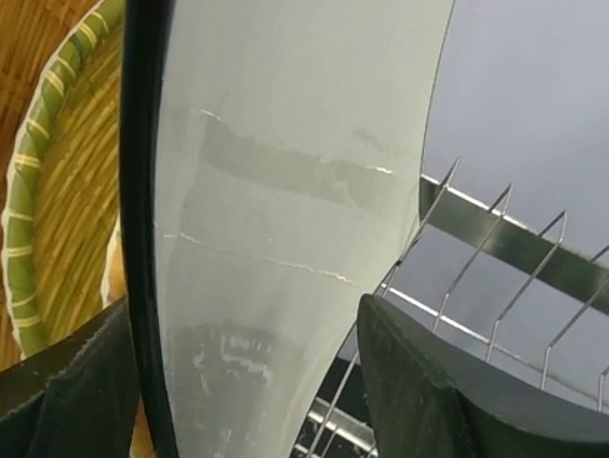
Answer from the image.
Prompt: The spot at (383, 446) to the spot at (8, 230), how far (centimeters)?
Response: 10.4 centimeters

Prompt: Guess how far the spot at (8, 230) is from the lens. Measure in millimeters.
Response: 142 millimeters

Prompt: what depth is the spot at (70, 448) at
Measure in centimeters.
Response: 8.5 centimeters

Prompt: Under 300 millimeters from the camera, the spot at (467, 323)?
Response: no

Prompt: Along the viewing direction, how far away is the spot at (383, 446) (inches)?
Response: 4.7 inches

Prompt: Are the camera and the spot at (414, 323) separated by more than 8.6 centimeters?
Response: yes

